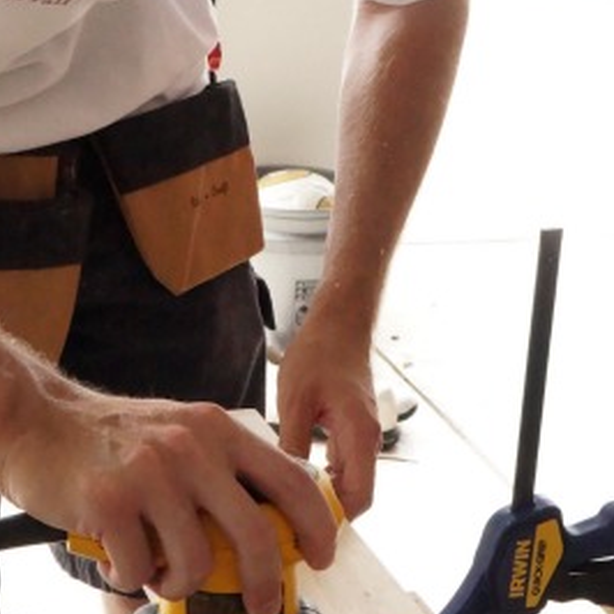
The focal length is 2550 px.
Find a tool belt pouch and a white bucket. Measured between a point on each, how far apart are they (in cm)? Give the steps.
Tool belt pouch: at (188, 185), depth ≈ 168.6 cm
White bucket: at (291, 243), depth ≈ 298.1 cm
Difference across the image ≈ 11.8 cm
Depth difference = 298.1 - 168.6 = 129.5 cm
Straight-line distance = √(difference across the image² + depth difference²) = √(11.8² + 129.5²) = 130.0 cm
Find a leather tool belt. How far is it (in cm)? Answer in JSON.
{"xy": [49, 206], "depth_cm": 162.7}
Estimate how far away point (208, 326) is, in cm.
174.5
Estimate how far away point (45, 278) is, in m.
1.63
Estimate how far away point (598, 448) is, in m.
2.81
